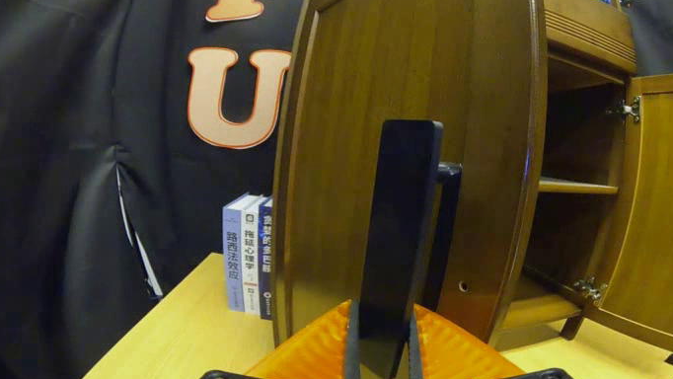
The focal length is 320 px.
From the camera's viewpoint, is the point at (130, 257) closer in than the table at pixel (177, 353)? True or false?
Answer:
false
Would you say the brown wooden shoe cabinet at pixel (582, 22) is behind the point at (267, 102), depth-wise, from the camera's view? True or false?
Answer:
false
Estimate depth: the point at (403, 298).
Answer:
about 11.6 centimeters
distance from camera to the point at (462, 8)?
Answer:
about 12.9 centimeters
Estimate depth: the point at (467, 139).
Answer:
about 13.1 centimeters
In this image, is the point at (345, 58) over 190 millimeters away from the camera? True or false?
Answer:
true
